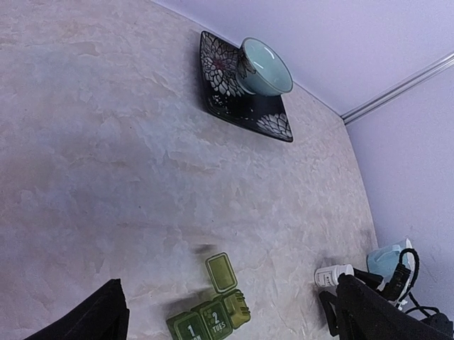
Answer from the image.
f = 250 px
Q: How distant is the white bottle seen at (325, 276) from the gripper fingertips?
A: around 32.9 centimetres
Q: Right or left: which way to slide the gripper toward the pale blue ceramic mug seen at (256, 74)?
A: right
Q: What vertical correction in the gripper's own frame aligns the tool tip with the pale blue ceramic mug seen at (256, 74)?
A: up by 6.0 centimetres
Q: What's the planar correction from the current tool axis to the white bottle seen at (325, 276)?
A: right by 15.6 centimetres, down by 22.4 centimetres
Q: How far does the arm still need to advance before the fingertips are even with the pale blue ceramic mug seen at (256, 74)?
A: around 32.8 centimetres
